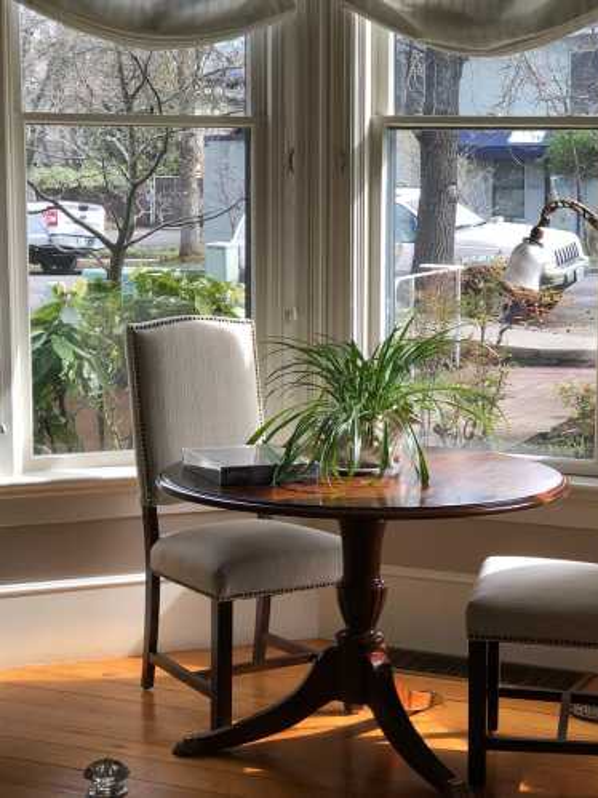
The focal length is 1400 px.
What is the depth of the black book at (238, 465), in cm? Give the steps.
Endpoints: (181, 460), (281, 460)
Real size ≈ 24.3 cm
Size in pixels = 281 - 181 = 100 px
Distance = focal length · real size / size in pixels = 1400 · 24.3 / 100 = 340.2 cm
